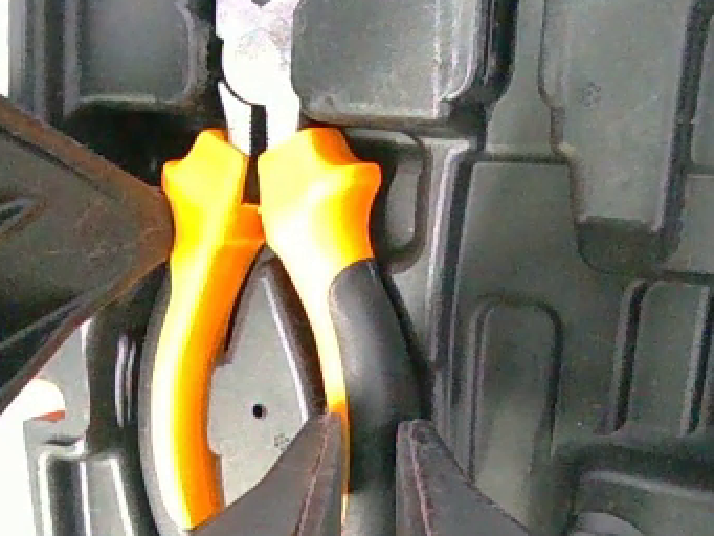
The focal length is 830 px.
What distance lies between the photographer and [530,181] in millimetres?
144

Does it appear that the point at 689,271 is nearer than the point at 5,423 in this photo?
Yes

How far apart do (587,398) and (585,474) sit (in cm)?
1.4

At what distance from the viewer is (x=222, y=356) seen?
0.529 ft

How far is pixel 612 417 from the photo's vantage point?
0.143m

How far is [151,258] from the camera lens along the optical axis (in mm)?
151

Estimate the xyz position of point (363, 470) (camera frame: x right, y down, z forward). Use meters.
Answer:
(0.001, 0.036, 0.144)

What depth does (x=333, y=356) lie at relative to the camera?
0.144m

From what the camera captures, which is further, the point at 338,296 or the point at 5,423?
the point at 5,423

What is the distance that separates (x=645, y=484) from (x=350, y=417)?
51 mm

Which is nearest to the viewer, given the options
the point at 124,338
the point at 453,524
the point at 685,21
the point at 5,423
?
the point at 453,524

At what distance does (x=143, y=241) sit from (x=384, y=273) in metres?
0.044

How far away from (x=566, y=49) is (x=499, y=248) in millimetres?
39

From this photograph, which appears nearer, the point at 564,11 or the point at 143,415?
the point at 564,11

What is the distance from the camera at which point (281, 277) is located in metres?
0.155

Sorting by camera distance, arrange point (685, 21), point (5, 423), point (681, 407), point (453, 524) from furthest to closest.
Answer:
point (5, 423)
point (681, 407)
point (685, 21)
point (453, 524)

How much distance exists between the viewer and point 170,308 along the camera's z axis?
157mm

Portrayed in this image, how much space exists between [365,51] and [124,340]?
73 millimetres

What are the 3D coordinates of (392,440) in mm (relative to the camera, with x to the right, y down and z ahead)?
(6, 31, 144)

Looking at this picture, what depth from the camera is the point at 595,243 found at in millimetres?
127

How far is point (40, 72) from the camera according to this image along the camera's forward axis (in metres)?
0.157

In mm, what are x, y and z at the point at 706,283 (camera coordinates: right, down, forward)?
(55, 2, 128)

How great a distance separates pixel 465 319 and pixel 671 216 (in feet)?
0.149
